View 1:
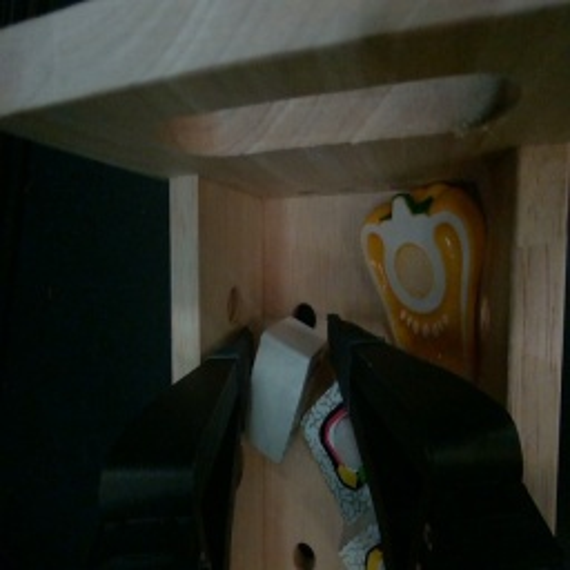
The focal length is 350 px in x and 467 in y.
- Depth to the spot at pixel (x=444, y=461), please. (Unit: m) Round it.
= 0.07
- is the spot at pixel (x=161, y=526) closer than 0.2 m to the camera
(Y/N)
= Y.
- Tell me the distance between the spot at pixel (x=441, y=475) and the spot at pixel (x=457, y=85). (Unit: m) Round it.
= 0.06
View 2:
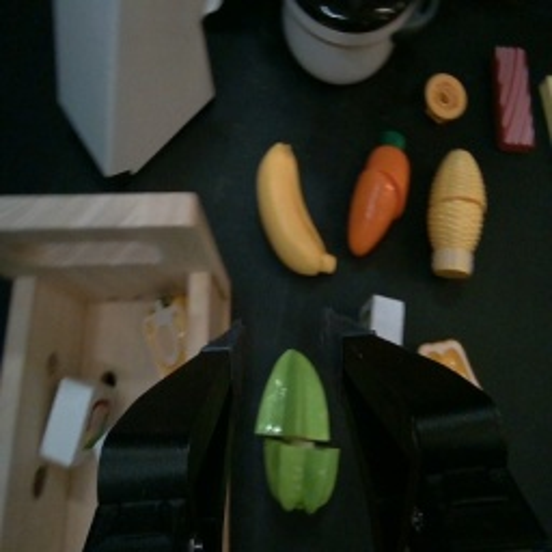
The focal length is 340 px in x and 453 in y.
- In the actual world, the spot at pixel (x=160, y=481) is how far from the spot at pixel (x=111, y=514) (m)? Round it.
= 0.01
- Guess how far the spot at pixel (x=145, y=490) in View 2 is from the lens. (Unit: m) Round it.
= 0.07
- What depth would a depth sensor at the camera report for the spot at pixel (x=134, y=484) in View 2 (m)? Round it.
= 0.07
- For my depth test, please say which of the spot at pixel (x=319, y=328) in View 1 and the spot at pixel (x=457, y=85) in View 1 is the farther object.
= spot at pixel (x=319, y=328) in View 1
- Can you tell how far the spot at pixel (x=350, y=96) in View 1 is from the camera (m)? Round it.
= 0.09
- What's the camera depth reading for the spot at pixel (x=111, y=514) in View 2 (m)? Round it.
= 0.07
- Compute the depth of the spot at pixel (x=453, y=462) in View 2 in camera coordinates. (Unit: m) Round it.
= 0.07
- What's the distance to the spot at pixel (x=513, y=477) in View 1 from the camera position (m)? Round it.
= 0.07
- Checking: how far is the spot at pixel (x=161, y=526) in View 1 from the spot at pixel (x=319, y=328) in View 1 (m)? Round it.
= 0.11
